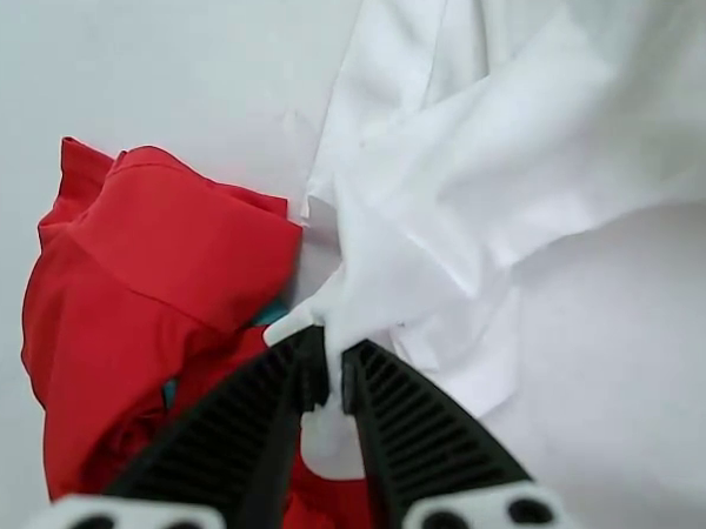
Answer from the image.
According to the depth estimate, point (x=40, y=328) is 24 centimetres from the camera.
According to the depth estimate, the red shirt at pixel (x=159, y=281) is 22 centimetres from the camera.
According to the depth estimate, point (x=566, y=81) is 17 centimetres from the camera.
